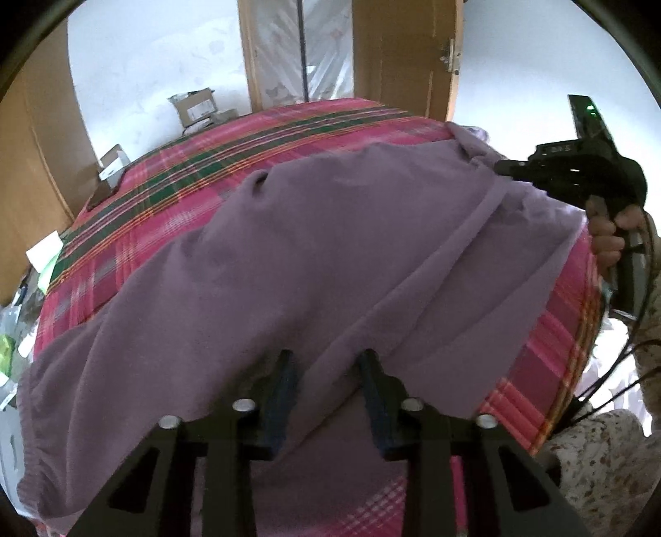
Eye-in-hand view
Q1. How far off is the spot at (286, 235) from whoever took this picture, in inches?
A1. Roughly 6.2 in

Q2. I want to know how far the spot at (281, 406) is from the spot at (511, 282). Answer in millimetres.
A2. Roughly 174 mm

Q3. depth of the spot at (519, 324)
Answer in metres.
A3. Roughly 0.133 m

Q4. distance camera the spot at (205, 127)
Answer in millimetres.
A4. Roughly 940 mm

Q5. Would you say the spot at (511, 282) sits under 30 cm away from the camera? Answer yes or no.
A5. Yes

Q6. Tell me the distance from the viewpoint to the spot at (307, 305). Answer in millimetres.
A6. Roughly 139 mm

